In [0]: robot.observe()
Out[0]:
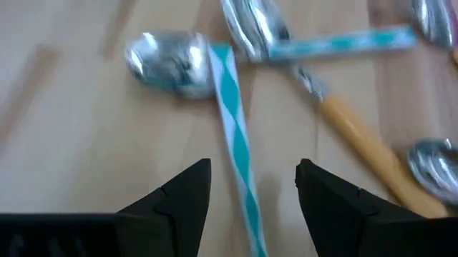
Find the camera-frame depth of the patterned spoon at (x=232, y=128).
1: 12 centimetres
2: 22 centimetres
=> 1: 12 centimetres
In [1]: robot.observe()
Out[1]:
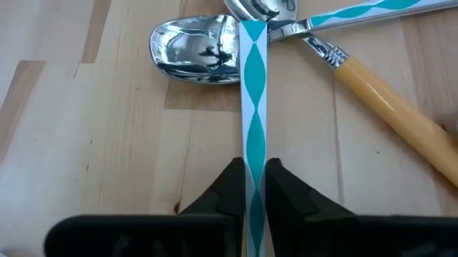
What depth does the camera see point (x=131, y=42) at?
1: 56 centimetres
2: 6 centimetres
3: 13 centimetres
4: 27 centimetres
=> 3: 13 centimetres
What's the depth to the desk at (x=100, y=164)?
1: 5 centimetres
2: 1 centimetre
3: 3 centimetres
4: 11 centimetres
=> 4: 11 centimetres
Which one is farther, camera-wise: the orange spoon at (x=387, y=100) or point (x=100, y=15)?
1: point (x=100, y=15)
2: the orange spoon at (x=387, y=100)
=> 1: point (x=100, y=15)
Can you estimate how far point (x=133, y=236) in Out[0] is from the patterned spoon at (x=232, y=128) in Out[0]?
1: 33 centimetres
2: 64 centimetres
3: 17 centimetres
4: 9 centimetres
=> 4: 9 centimetres
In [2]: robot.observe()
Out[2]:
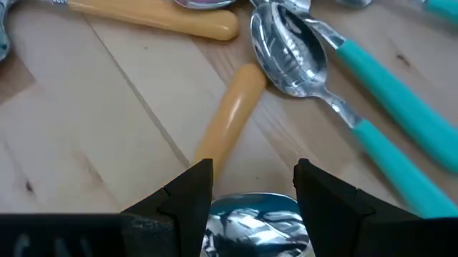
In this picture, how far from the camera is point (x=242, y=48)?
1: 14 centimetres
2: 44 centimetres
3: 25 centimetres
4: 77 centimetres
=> 1: 14 centimetres
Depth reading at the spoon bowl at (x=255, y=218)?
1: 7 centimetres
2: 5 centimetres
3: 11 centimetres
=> 3: 11 centimetres
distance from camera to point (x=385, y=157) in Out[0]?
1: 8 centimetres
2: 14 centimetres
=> 2: 14 centimetres
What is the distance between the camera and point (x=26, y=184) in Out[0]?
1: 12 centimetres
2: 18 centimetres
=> 1: 12 centimetres
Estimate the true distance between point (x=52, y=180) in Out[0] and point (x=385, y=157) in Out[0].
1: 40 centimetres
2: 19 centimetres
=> 2: 19 centimetres
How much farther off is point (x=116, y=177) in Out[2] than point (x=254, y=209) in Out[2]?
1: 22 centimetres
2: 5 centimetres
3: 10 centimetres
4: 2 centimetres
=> 4: 2 centimetres
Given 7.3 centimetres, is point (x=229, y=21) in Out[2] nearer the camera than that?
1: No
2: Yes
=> 1: No
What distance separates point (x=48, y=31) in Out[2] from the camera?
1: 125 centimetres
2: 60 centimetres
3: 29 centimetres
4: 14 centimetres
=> 4: 14 centimetres
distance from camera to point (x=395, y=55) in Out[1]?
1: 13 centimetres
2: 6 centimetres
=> 1: 13 centimetres
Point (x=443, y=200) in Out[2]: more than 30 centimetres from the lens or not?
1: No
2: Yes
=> 1: No
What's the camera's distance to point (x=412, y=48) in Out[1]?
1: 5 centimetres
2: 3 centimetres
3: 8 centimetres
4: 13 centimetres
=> 4: 13 centimetres
